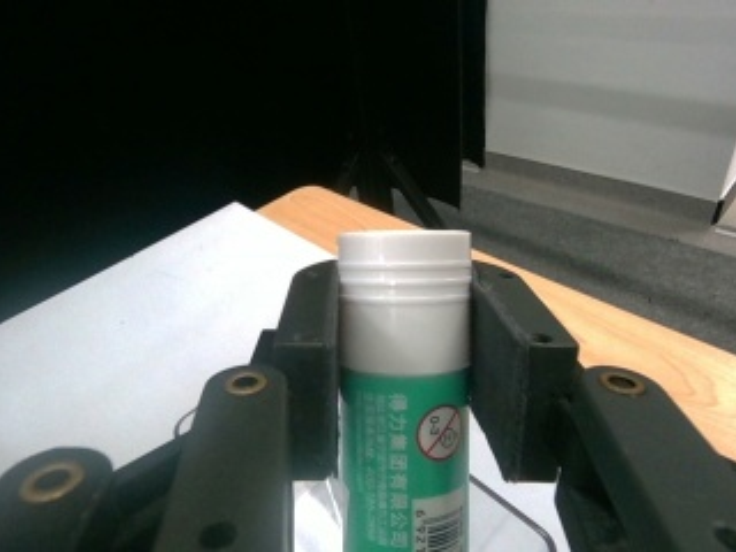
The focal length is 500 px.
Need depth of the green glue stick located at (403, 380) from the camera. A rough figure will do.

around 3 inches

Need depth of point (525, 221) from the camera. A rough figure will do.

around 63 inches

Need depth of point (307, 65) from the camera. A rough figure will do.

around 43 inches

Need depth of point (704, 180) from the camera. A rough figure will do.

around 55 inches

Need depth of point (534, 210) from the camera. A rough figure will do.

around 65 inches

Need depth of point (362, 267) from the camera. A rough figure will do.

around 4 inches

